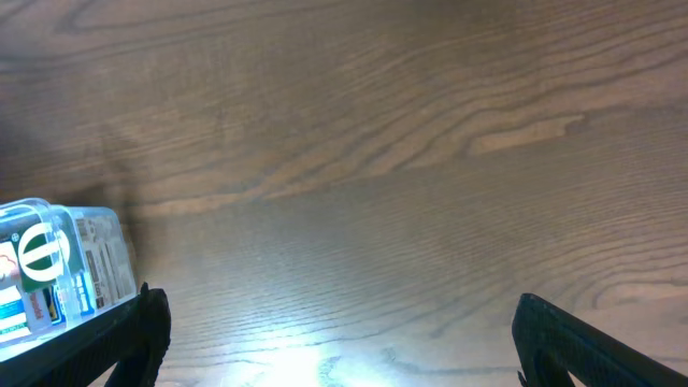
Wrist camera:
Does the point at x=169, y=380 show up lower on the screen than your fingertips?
Yes.

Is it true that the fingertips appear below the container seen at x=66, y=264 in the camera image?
Yes.

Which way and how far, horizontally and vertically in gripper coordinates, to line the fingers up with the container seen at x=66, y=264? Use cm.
Left: 24.2 centimetres and down: 11.3 centimetres.

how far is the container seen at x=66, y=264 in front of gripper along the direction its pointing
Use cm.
17.5 centimetres.

